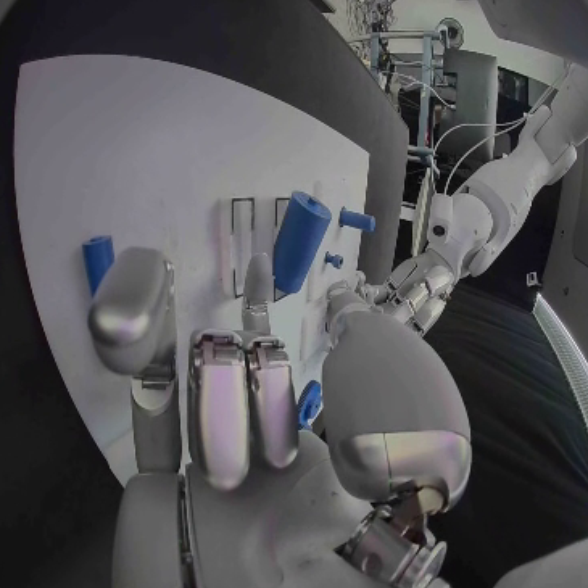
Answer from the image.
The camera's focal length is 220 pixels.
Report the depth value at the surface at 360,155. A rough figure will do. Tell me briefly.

291 mm from the camera.

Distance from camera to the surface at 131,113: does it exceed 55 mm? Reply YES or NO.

YES.

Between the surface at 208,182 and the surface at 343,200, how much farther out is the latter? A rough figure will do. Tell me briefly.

146 mm farther.

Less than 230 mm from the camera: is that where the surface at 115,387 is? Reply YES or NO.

YES.

